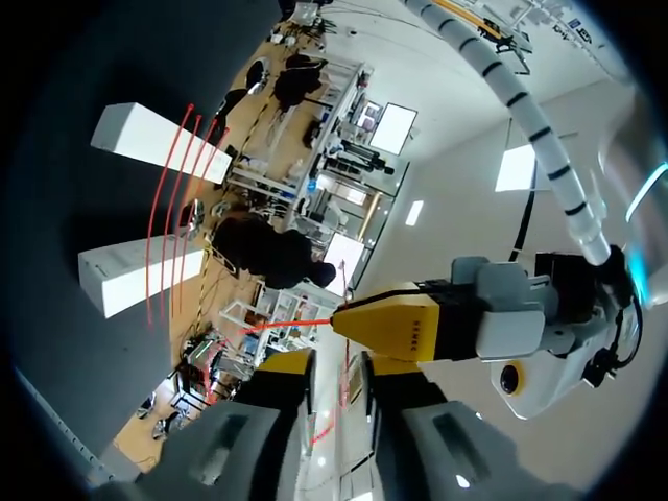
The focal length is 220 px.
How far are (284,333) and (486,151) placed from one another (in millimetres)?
5332

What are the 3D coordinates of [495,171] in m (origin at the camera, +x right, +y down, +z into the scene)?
(1.940, -1.042, 2.087)

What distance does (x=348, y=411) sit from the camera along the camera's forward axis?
11.238 ft

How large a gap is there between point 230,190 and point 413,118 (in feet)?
6.842

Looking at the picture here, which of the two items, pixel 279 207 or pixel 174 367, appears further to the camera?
pixel 279 207

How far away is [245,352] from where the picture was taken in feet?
15.660

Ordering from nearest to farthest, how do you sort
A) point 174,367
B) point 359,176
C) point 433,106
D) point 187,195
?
point 187,195 → point 174,367 → point 433,106 → point 359,176

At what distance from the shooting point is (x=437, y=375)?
1866 mm

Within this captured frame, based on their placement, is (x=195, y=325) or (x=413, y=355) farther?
(x=195, y=325)

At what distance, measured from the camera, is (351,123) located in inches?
81.90

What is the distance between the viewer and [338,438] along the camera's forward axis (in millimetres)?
3035

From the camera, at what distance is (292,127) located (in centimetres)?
277.1

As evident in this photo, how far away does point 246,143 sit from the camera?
5.980ft

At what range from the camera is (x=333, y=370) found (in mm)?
5149

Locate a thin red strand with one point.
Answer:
(310, 323)

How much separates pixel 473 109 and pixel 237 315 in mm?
5163

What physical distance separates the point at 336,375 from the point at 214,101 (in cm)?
592.9

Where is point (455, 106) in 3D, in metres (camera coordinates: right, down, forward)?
(1.694, -2.163, 2.332)
